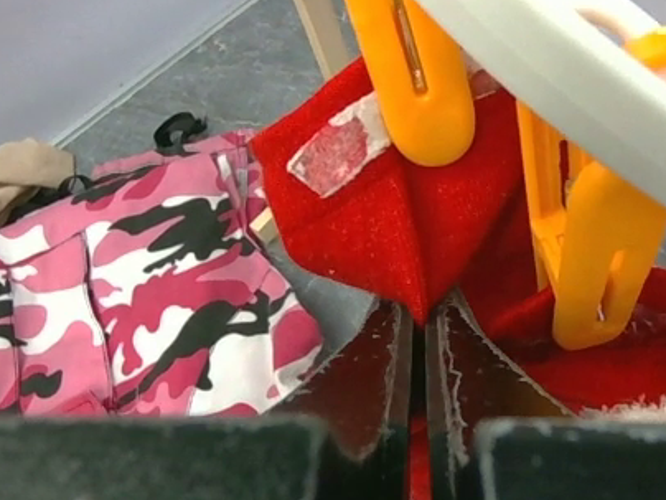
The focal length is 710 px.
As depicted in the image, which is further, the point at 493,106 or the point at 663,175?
the point at 493,106

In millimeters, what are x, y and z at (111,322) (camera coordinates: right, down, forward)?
(-171, 56, 592)

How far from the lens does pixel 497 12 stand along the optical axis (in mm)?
66

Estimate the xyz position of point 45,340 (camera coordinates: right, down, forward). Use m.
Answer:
(-0.225, 0.071, 0.605)

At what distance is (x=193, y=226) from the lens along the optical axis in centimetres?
61.3

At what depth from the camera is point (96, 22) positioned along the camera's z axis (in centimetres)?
79.9

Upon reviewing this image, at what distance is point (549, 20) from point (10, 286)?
25.02 inches

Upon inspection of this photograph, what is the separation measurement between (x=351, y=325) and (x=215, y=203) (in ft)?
0.52

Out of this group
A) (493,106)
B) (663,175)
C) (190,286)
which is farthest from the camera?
(190,286)

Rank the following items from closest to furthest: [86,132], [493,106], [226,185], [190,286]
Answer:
[493,106] < [190,286] < [226,185] < [86,132]

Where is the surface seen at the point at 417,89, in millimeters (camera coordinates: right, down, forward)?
(12, -22, 98)

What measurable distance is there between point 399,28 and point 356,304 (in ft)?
1.64

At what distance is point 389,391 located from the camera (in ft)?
0.29

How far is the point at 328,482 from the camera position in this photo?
1.58 inches

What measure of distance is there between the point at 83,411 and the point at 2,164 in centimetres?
27.2

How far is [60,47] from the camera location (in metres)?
0.79

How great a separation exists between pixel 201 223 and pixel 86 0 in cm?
32.9

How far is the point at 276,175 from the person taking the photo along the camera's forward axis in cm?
11.5

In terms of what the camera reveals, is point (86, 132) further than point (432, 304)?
Yes

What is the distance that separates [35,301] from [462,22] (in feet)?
2.02

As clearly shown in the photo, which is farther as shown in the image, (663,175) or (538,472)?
(663,175)

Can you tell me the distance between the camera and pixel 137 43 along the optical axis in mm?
824

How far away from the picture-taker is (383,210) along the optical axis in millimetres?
113
